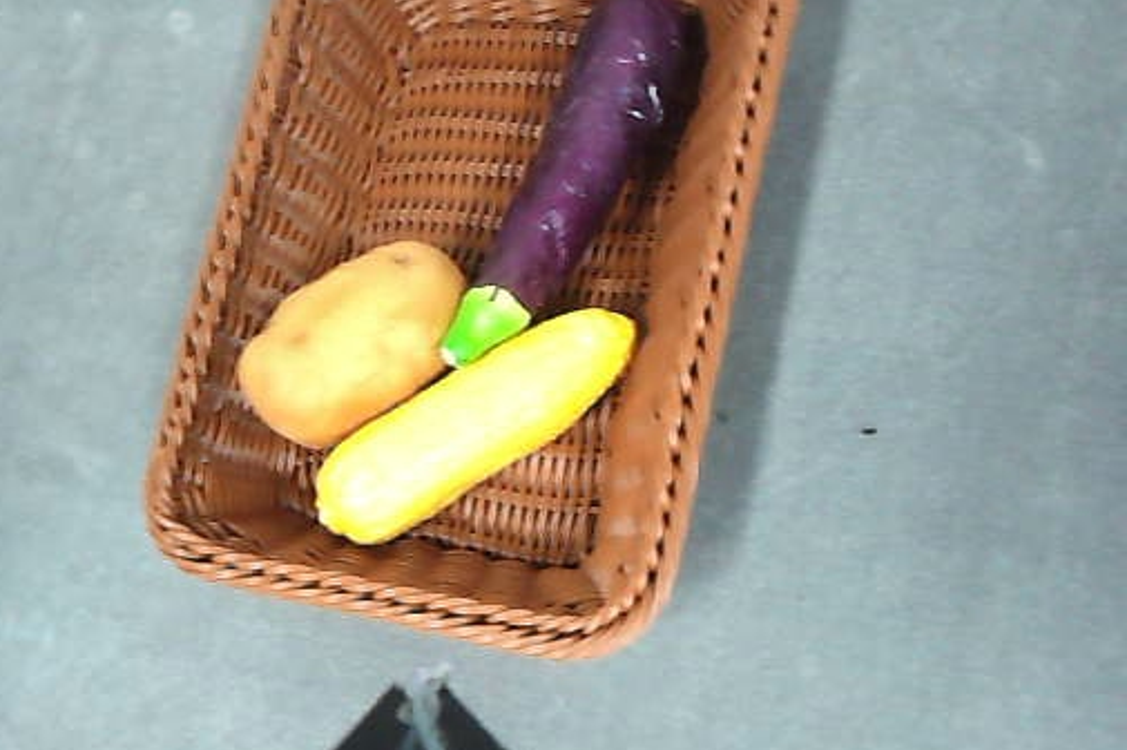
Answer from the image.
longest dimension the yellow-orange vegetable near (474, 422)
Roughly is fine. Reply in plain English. Probably 135 millimetres.
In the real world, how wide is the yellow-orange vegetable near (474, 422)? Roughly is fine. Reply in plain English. Around 39 millimetres across.
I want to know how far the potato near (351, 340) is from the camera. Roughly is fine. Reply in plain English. The depth is 352 millimetres.
